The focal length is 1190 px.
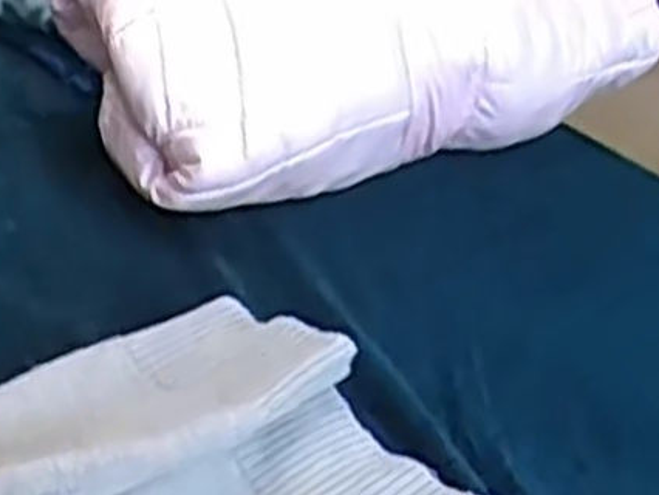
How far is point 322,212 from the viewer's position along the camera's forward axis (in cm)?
74.5

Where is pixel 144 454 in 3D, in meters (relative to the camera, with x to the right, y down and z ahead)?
(-0.071, 0.080, 0.456)

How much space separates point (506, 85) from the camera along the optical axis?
82.8cm

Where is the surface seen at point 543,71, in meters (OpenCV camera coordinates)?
(0.148, -0.122, 0.845)

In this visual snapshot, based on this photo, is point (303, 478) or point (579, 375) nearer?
point (303, 478)

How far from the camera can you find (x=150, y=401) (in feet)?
1.754

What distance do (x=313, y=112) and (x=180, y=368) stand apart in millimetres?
212

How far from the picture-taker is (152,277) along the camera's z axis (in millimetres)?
669

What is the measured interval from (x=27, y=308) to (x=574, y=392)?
11.30 inches

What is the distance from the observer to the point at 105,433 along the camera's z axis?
517 millimetres

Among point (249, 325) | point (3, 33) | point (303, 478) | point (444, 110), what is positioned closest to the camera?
point (303, 478)

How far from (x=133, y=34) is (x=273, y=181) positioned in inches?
4.69

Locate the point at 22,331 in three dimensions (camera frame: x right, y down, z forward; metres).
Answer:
(-0.159, 0.043, 0.607)

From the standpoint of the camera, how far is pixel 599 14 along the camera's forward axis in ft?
2.966

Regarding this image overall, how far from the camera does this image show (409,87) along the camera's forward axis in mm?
763

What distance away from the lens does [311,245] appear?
0.719 meters

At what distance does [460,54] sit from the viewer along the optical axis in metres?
0.790

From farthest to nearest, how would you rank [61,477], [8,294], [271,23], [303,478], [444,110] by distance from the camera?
1. [444,110]
2. [271,23]
3. [8,294]
4. [303,478]
5. [61,477]

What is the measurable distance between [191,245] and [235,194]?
4.2 cm

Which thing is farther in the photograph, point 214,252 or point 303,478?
point 214,252

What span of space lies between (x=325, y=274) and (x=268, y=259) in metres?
0.036

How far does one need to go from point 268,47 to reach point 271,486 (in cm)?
28.6

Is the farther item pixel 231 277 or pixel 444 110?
pixel 444 110
